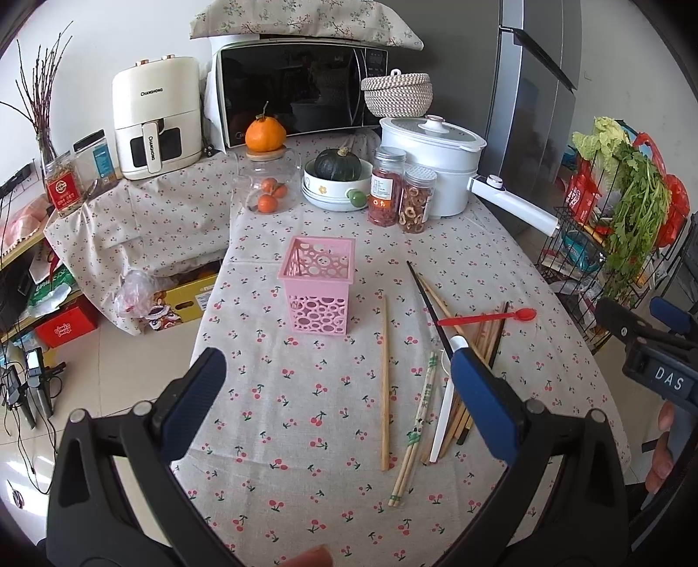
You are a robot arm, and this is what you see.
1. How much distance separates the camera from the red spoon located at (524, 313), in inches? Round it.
Roughly 14 inches.
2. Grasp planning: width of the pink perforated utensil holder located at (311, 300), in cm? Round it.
Best guess: 7 centimetres.
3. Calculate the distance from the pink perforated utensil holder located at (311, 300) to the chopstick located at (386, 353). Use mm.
It's about 111 millimetres.
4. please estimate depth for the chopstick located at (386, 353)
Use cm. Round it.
31 centimetres from the camera.
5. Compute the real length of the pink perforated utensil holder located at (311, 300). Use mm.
Best guess, 117 millimetres.
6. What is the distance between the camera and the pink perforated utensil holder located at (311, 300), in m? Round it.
Approximately 0.29 metres.
